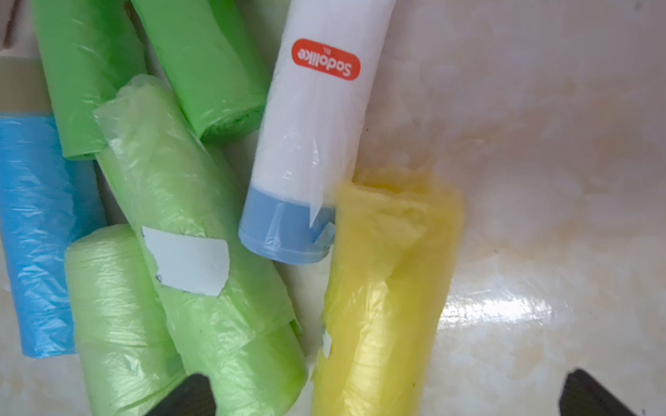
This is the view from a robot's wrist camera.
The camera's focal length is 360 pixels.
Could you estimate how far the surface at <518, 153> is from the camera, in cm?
~16 centimeters
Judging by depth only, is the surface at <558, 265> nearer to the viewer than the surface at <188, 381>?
nope
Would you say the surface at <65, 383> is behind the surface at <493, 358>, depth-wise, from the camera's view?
yep
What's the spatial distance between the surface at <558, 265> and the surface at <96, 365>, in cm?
~23 centimeters
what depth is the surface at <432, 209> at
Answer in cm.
~14 centimeters
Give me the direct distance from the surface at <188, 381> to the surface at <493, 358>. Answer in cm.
~15 centimeters
